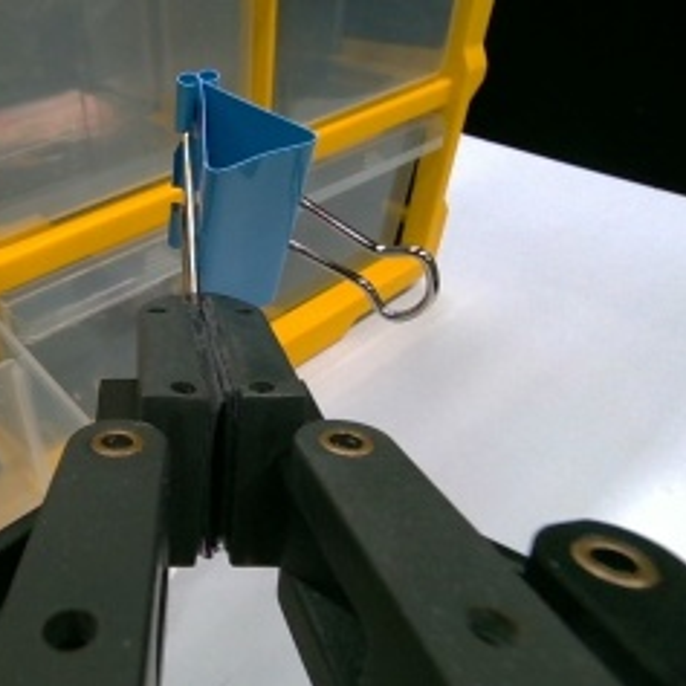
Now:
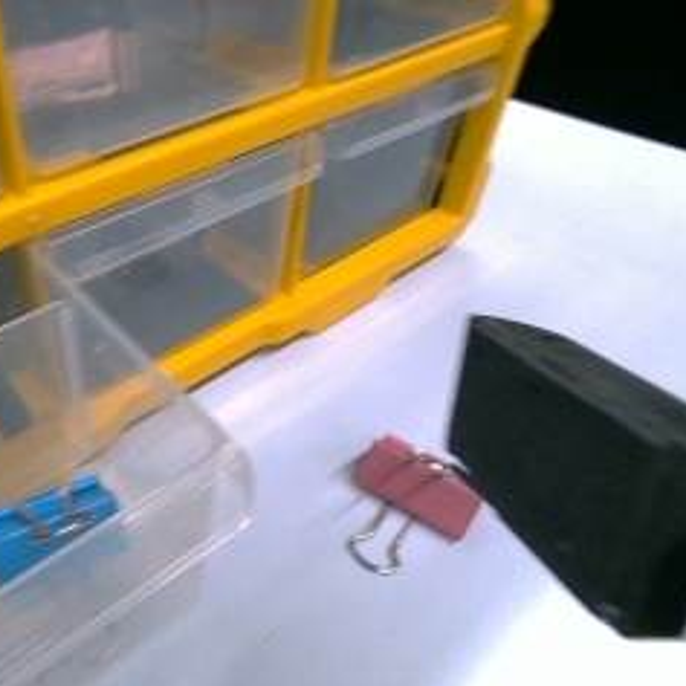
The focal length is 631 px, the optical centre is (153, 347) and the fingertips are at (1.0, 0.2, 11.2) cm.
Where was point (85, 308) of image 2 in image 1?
[34, 367]
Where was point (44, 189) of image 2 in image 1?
out of view
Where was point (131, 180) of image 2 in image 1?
[82, 243]
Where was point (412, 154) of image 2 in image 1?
[373, 198]
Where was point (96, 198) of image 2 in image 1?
[49, 260]
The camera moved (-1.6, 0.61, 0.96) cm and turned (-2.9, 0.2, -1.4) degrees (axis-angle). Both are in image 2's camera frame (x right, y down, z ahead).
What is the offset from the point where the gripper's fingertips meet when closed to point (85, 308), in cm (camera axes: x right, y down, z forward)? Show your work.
Same point in image 1: (34, 367)
Lens distortion: small
Without the rotation = (34, 367) rotated by (2.9, -0.2, 1.4) degrees = (32, 332)
Parallax in x = 32 - 85 = -53 px
Pixels from centre = 32 - 153 = -121 px
Depth = (focal length * move right - pixels from centre * move ahead) / parallax = (631 * (-1.6) - (-121) * 0.96) / (-53) = (-1009.6 - (-116.16)) / (-53) = -893.44 / (-53) = 16.9 cm
Right of the camera = (x - centre x) * depth / focal length = (85 - 153) * 16.9 / 631 = -1.8 cm
Down from the camera = (y - centre y) * depth / focal length = (308 - 347) * 16.9 / 631 = -1.0 cm
Offset = (right, down, depth) - fingertips = (-1.8, -1.0, 16.9) - (1.0, 0.2, 11.2) = (-2.8, -1.2, 5.7) cm
Is that point where the fingertips would close? no
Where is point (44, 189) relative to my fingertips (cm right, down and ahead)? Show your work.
Same point in image 1: out of view, so can't triangulate
Depth by eye ≈ 18.3 cm
Right of the camera = (x - centre x) * depth / focal length = (44 - 153) * 18.3 / 631 = -3.2 cm
Down from the camera = (y - centre y) * depth / focal length = (189 - 347) * 18.3 / 631 = -4.6 cm
Offset = (right, down, depth) - fingertips = (-3.2, -4.6, 18.3) - (1.0, 0.2, 11.2) = (-4.2, -4.8, 7.1) cm
Is that point where the fingertips would close? no
